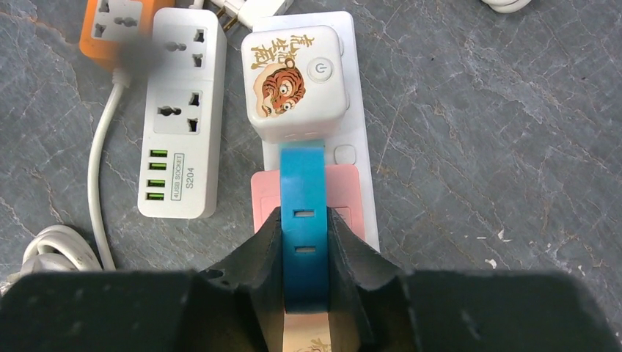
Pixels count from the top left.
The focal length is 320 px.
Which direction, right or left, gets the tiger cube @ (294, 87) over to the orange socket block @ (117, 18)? left
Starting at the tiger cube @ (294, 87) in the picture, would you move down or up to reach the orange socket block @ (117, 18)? up
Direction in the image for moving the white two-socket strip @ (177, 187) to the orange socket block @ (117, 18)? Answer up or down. up
